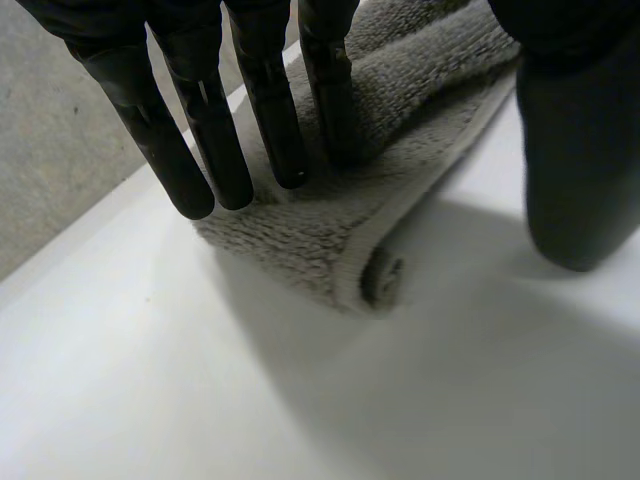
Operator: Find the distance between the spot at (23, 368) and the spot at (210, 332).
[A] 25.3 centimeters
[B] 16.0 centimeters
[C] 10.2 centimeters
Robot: [B] 16.0 centimeters
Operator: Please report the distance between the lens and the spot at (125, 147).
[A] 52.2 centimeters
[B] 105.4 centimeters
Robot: [A] 52.2 centimeters
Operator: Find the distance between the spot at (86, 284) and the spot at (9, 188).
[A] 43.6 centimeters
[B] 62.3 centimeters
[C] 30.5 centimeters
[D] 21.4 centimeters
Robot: [C] 30.5 centimeters
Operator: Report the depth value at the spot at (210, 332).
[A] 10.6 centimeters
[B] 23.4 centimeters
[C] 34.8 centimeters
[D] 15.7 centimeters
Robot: [D] 15.7 centimeters
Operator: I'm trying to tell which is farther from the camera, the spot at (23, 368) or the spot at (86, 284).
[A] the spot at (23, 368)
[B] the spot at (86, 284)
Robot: [B] the spot at (86, 284)
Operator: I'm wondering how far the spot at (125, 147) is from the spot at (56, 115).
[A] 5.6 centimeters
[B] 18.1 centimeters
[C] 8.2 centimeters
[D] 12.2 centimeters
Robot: [C] 8.2 centimeters
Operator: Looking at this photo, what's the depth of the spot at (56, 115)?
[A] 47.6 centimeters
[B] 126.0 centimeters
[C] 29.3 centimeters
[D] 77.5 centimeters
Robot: [A] 47.6 centimeters
